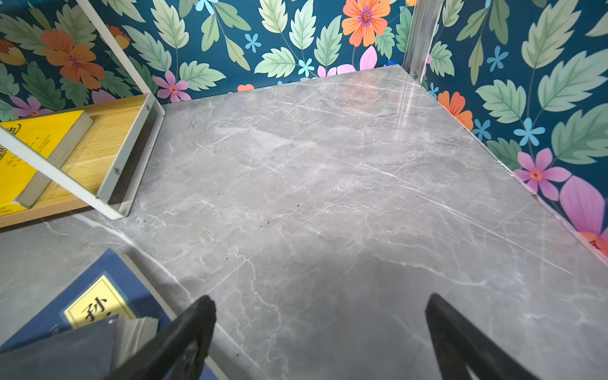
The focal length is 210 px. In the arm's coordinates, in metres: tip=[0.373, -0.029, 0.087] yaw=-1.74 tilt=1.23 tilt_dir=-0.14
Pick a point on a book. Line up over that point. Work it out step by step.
Book: at (112, 289)
Spot straight below the gripper: (325, 340)
Error right in the image ≈ -0.166 m
Error up in the image ≈ 0.033 m
Image right, in the arm's axes = (cos(yaw), sin(yaw)) = (cos(-1.74), sin(-1.74)) = (-0.168, -0.986)
Image up, in the arm's axes = (-sin(yaw), cos(yaw)) = (0.986, -0.168)
Move = error right * image right + error up * image up = -0.166 * (-0.168, -0.986) + 0.033 * (0.986, -0.168) = (0.060, 0.158) m
Target = tip + move = (0.373, -0.029) + (0.060, 0.158) = (0.433, 0.129) m
Length of the move = sqrt(0.060^2 + 0.158^2) = 0.169 m
Lined up before the move (within 0.02 m)? 0.169 >= 0.02, so no
